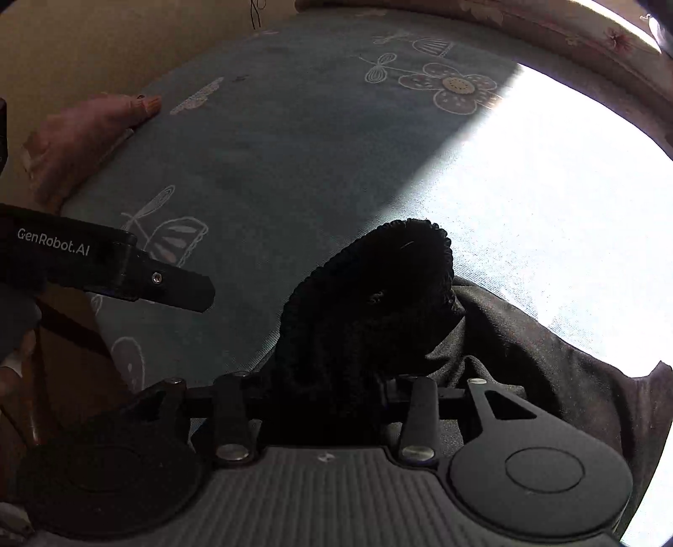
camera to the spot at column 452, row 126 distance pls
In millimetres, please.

~338 millimetres

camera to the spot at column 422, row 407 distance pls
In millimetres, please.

~76 millimetres

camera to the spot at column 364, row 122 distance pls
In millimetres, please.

~363 millimetres

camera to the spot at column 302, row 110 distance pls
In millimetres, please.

~395 millimetres

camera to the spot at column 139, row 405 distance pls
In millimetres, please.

~70 millimetres

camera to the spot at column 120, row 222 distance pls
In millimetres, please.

~354 millimetres

